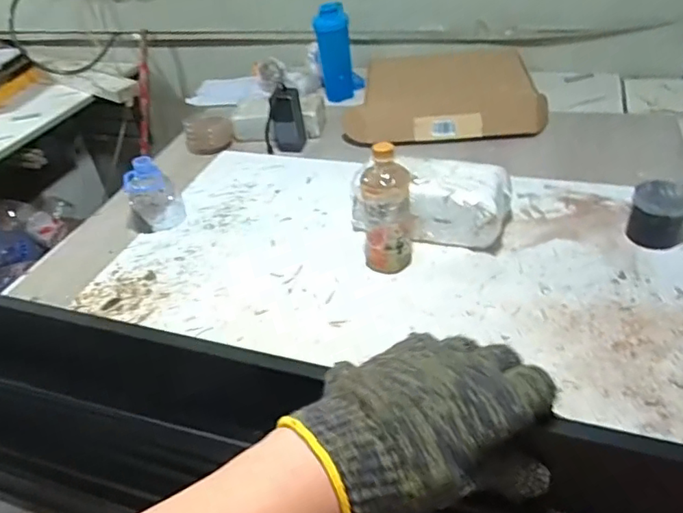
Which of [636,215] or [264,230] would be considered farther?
[264,230]

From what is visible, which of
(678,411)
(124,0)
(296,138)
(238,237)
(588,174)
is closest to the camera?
(678,411)

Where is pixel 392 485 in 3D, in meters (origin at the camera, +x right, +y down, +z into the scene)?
(0.023, 0.104, 0.248)

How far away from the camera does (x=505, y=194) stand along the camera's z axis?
86.9 cm

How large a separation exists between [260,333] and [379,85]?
66.6 centimetres

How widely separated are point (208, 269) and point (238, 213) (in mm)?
166

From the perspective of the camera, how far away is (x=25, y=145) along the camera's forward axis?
1.590 metres

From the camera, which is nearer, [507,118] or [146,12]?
[507,118]

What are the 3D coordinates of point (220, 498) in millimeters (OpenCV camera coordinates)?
(-51, 102, 231)

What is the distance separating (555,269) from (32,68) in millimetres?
1804

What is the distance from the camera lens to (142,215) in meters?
1.020

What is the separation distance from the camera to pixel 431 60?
116.7cm

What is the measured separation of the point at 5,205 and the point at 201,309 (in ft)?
4.454

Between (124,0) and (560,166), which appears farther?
(124,0)

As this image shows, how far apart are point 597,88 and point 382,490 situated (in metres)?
1.384

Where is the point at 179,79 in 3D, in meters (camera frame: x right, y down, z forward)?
(-0.567, -0.616, 1.912)

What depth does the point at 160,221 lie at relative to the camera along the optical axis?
3.404 ft

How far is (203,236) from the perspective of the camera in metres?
1.007

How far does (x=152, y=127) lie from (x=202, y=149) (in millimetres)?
859

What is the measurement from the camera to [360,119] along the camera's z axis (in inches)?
48.03

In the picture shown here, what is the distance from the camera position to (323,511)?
235 millimetres

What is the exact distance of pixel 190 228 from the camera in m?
1.028

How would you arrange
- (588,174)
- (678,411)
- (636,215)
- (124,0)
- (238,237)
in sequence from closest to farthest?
(678,411) < (636,215) < (238,237) < (588,174) < (124,0)
